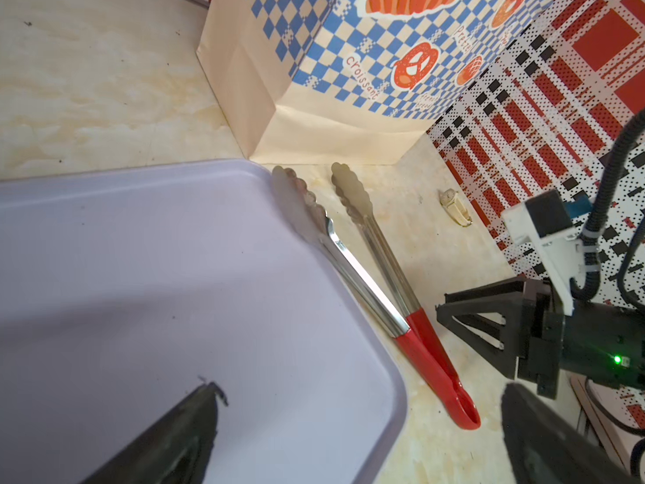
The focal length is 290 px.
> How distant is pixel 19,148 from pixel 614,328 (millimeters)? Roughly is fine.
Roughly 426 mm in a straight line.
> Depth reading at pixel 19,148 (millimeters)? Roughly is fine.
Roughly 216 mm.
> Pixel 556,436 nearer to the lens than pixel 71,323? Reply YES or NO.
YES.
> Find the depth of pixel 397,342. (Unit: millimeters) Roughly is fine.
Its depth is about 298 mm.
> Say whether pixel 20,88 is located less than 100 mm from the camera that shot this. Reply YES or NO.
NO.
